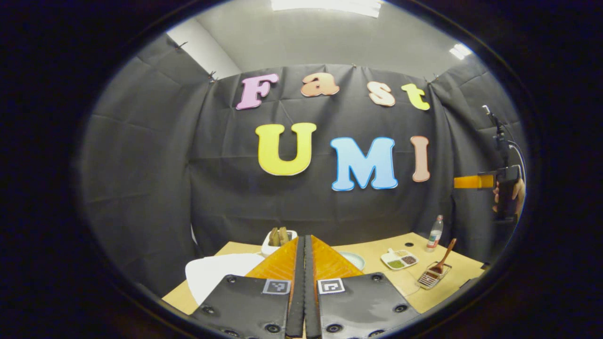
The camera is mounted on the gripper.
What's the distance from my viewpoint to the point at (406, 187)? -> 73.3 centimetres
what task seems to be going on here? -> a gripper working at a table with food-like items, exact task unclear
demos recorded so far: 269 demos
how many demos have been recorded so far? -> 269 demos
depth of the light wooden table at (377, 249) -> 64.8 centimetres
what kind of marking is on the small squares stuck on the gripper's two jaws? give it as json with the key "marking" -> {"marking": "black and white square tag pattern"}
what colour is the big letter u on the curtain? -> yellow
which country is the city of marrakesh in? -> morocco
what is distance of the point at (294, 124) to the camera -> 84.5 centimetres
